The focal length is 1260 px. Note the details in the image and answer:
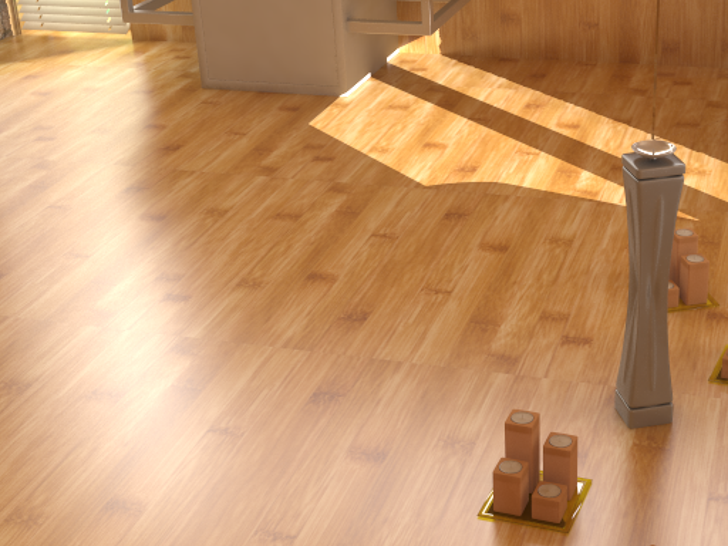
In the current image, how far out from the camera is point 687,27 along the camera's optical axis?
317 centimetres

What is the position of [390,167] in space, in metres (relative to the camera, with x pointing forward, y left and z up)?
(3.24, -0.07, 0.27)

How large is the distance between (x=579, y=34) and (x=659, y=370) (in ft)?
7.12

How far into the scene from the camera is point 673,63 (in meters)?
3.18

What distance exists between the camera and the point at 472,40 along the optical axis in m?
4.12

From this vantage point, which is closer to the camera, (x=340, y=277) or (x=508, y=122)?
(x=340, y=277)

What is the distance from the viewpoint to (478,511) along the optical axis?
1892mm

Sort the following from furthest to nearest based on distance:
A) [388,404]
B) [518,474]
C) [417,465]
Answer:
1. [388,404]
2. [417,465]
3. [518,474]

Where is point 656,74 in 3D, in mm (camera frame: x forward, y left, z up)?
(3170, -744, 505)

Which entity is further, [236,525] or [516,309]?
[516,309]

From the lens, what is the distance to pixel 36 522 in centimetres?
195

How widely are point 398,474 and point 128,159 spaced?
5.52ft

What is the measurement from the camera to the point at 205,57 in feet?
12.8

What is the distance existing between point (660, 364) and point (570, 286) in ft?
1.79

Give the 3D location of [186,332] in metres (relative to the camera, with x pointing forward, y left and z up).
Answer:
(2.48, 0.34, -0.11)

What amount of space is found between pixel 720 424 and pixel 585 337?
1.21 feet

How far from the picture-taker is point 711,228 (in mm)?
2778

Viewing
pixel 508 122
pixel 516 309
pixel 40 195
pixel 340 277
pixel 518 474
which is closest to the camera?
pixel 518 474

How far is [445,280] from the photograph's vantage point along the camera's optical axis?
2619 millimetres

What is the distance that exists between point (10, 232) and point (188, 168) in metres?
0.52

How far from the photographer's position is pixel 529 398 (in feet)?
7.13

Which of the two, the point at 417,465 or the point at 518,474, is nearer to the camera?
the point at 518,474

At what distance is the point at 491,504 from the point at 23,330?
109 centimetres
